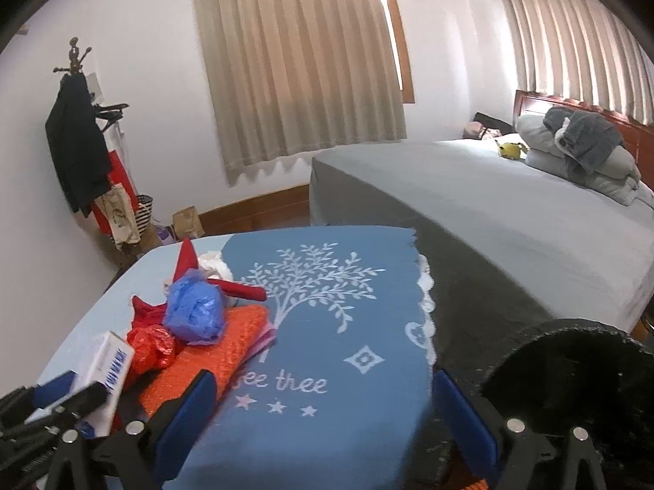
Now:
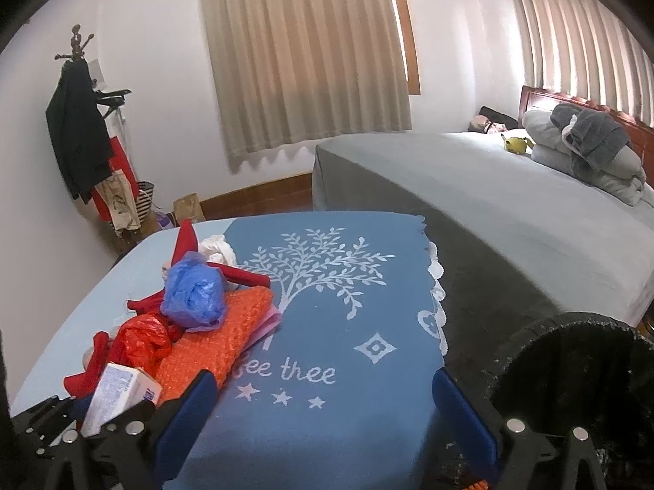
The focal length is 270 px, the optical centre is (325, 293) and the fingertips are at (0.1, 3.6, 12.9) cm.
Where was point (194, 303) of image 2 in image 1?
[195, 319]
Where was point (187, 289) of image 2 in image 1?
[189, 306]
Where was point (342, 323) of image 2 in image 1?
[333, 336]
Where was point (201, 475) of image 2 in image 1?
[202, 481]
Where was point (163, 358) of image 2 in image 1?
[165, 369]
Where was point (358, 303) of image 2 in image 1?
[349, 317]
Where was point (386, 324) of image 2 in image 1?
[375, 336]
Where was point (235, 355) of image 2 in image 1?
[233, 367]
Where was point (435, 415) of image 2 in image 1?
[420, 422]
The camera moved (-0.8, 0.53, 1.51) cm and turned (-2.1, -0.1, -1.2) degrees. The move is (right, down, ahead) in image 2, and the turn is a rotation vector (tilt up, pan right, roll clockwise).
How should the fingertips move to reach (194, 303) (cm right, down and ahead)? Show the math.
In image 1: (195, 319)
Lens distortion: small
Without the rotation = (195, 319) rotated by (2.1, 0.1, 1.2) degrees = (196, 306)
Parallax in y = 306 - 303 = 3 px, too small to triangulate
Depth ≈ 20.8 cm
Right of the camera ≈ -11.0 cm
Down from the camera ≈ 0.8 cm
From the fingertips = (right, down, depth) - fingertips = (-11.0, 0.8, 20.8) - (0.1, 3.6, 12.9) = (-11.1, -2.8, 7.9) cm
Would closing now pinch that exact spot? no
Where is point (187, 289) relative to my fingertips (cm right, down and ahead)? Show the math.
In image 1: (189, 306)
Lens distortion: too large to triangulate
Depth ≈ 21.6 cm
Right of the camera ≈ -12.1 cm
Down from the camera ≈ -0.4 cm
From the fingertips = (right, down, depth) - fingertips = (-12.1, -0.4, 21.6) - (0.1, 3.6, 12.9) = (-12.2, -4.0, 8.7) cm
Would closing now pinch that exact spot? no
